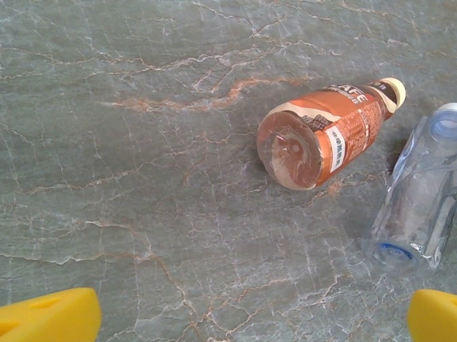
Must the end effector translate rightward to align with the bottle at pixel (311, 134)?
A: Yes
B: No

A: Yes

Going 20 centimeters along the direction the fingers point: short of the bottle at pixel (311, 134) still?
A: No
B: Yes

A: No

Lining up with the white cap at pixel (455, 107) — what's the left/right and up/down move for the gripper?
A: left by 19.3 centimeters, up by 1.4 centimeters
B: right by 19.3 centimeters, up by 1.4 centimeters

B: right by 19.3 centimeters, up by 1.4 centimeters

Still short of the white cap at pixel (455, 107) after the jaws advance 10 centimeters straight ahead?
A: No
B: Yes

B: Yes

Up or down, in the image from the gripper's camera, to point the fingers at the bottle at pixel (311, 134)?
A: down
B: up

B: up

